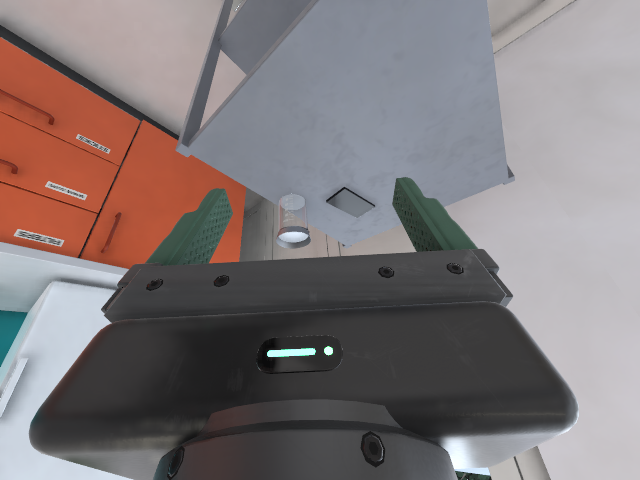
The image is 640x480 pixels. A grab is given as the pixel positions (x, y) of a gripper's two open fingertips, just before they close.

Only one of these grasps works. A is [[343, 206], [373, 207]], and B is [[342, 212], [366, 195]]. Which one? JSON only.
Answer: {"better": "B", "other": "finger_hits_object"}

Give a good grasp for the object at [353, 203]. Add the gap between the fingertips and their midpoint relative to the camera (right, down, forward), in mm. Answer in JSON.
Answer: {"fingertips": [[336, 210], [363, 193]], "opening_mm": 90, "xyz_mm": [76, -97, 614]}

